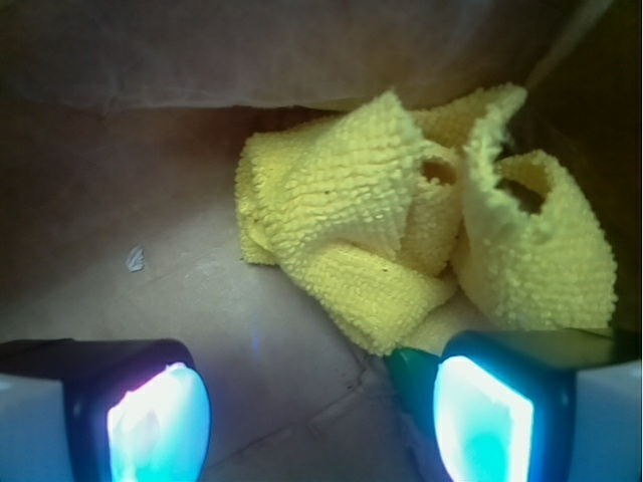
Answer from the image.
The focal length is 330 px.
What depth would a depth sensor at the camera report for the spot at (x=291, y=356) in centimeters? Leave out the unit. 11
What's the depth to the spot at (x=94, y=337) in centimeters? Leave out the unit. 10
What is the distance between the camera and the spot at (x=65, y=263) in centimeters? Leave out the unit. 10
